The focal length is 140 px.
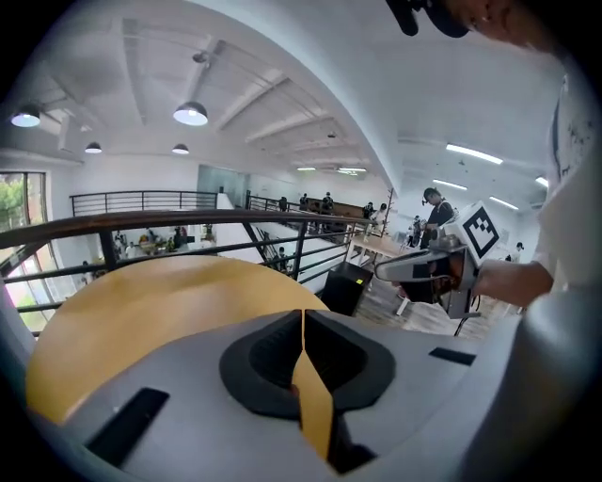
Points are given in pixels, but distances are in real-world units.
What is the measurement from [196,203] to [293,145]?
4770 millimetres

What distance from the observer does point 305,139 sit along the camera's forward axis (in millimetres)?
4694

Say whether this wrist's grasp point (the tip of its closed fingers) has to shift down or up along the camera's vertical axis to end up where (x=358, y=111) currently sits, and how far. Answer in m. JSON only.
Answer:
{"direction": "up", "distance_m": 1.613}

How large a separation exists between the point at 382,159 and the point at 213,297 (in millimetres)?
3182

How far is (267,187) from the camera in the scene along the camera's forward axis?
23.833 ft

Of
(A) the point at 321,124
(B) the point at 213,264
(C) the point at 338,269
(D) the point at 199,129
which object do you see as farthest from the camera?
(D) the point at 199,129

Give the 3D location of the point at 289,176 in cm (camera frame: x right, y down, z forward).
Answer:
(-69.2, -344.3, 738.6)

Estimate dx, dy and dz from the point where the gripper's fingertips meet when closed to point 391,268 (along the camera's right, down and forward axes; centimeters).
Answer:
(12.2, -1.0, 7.4)

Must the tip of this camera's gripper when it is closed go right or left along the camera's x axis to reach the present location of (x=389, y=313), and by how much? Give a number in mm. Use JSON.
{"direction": "right", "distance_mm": 1182}

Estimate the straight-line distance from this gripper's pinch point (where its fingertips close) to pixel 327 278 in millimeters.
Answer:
1360

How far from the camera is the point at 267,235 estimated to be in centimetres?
584.5

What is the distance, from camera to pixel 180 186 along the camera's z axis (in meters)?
4.310

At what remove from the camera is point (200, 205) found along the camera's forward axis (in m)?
5.198

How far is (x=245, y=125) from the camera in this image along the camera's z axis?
13.806 feet

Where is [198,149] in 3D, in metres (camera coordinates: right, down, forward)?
(-4.072, -3.534, 4.268)

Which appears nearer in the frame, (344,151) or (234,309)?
(234,309)

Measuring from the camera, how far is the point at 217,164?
16.813ft

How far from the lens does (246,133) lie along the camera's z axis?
4816 millimetres

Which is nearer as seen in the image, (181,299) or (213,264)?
(181,299)

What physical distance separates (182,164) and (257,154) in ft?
11.242

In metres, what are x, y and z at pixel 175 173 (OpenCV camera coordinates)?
(-4.768, -2.474, 4.008)

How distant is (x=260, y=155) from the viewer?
6.352 metres

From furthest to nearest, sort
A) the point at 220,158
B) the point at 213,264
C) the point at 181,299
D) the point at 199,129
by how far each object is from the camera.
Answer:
1. the point at 220,158
2. the point at 199,129
3. the point at 213,264
4. the point at 181,299

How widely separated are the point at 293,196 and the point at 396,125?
527.3 centimetres

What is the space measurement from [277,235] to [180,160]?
485.2cm

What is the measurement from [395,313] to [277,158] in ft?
25.593
